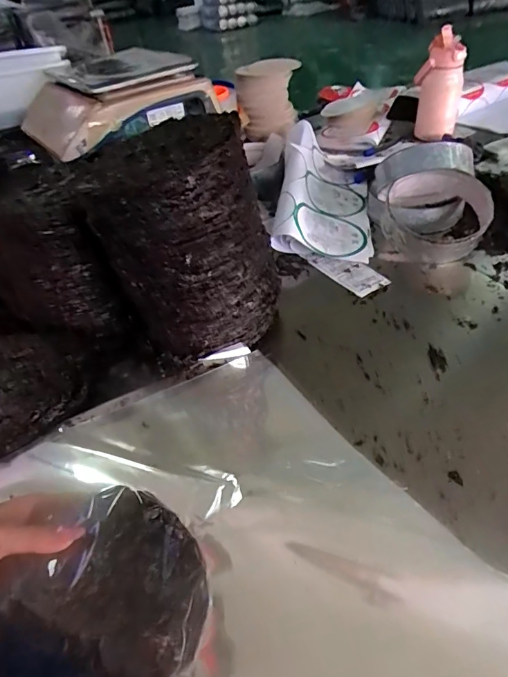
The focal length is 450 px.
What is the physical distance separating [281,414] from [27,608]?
311mm

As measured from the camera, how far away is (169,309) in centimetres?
57.5

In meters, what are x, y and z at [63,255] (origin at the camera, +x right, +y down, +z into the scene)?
(-0.276, -0.120, 0.654)

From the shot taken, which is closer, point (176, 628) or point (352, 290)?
point (176, 628)

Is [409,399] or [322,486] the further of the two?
[409,399]

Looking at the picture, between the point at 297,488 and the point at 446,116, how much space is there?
110.9 centimetres

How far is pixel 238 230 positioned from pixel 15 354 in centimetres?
37.4

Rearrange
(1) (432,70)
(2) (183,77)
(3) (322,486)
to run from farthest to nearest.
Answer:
(1) (432,70) → (2) (183,77) → (3) (322,486)

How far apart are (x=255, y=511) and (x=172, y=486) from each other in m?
0.10

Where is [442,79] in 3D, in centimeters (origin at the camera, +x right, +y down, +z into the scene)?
(47.7, -65.4, 114.1)

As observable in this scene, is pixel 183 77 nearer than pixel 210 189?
No

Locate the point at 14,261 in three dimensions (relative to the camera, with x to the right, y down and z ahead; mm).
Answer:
(-348, -112, 657)

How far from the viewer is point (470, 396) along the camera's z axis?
0.56 meters

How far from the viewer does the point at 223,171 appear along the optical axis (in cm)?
49.5

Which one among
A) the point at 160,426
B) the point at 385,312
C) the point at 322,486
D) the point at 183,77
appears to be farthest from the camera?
the point at 183,77

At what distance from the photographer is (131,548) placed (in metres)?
0.35

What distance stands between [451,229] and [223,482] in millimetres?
668

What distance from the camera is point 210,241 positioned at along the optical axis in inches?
20.61

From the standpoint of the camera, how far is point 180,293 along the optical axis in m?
0.56

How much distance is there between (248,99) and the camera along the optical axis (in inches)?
46.63

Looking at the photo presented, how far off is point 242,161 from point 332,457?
362 millimetres

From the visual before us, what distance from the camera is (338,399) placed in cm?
57.5

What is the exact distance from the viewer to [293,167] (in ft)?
3.22
